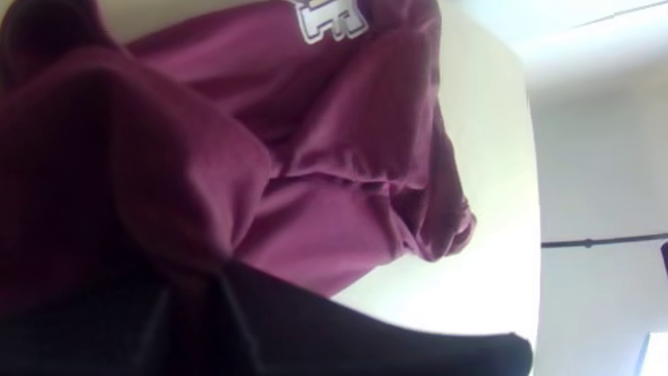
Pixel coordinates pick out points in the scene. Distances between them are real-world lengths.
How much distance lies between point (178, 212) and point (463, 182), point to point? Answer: 504 mm.
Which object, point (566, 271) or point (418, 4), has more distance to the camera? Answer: Point (566, 271).
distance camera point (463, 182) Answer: 553 mm.
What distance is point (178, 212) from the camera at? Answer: 87 mm.
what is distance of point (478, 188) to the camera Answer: 589 mm.
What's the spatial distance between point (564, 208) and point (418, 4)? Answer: 1642 mm.
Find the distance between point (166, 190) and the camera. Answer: 86 mm.
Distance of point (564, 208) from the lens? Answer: 1773 mm.
